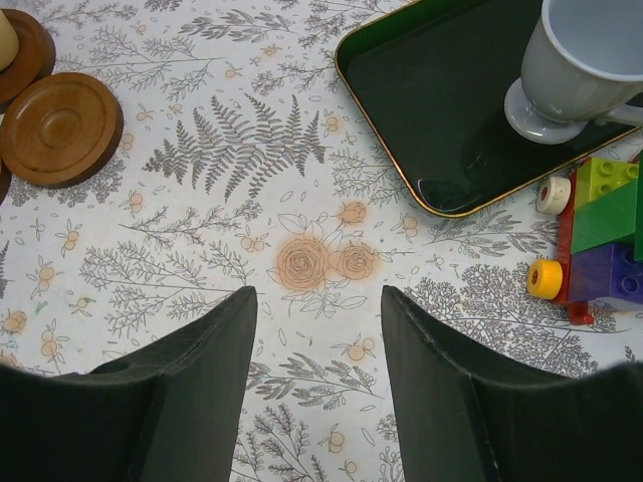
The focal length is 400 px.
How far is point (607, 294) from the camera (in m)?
0.218
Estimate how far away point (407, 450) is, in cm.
10.3
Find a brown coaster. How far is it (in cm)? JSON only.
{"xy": [61, 131], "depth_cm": 34.8}
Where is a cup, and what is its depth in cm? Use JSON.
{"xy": [581, 72], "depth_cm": 21.4}
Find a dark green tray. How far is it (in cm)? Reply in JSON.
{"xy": [427, 70], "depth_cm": 33.3}
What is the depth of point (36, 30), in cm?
37.0
